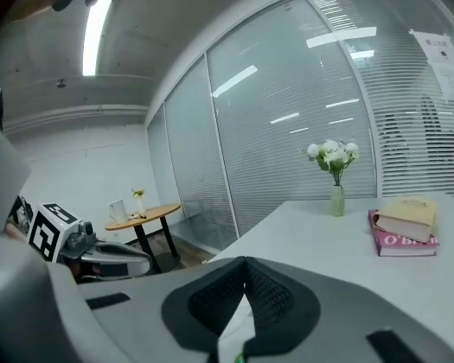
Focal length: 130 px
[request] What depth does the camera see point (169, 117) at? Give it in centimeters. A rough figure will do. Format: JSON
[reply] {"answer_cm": 190}
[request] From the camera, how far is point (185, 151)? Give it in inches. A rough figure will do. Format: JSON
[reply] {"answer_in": 66}
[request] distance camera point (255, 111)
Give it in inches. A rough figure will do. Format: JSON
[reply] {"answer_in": 35}
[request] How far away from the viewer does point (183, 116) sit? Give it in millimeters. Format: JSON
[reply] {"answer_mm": 1592}
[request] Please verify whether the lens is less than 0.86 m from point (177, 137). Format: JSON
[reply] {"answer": false}
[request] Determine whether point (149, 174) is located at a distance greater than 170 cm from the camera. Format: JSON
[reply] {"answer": true}
